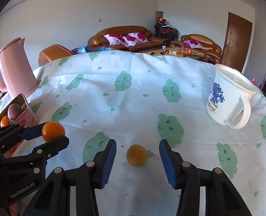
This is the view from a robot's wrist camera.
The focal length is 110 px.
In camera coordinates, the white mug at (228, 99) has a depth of 0.140 m.
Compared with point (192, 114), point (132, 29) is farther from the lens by 2.382 m.
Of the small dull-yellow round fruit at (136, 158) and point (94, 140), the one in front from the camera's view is the small dull-yellow round fruit at (136, 158).
